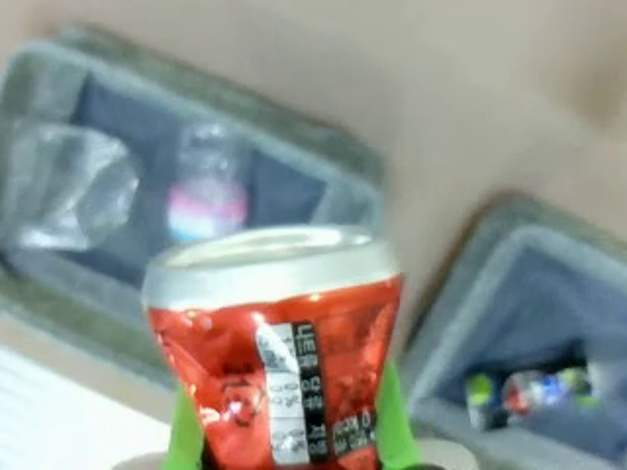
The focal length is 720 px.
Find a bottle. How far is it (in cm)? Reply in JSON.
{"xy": [206, 208], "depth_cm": 51.6}
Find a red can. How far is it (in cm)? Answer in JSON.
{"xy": [271, 318], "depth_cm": 11.0}
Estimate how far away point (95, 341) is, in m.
0.556
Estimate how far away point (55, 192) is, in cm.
52.9
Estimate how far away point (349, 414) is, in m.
0.117
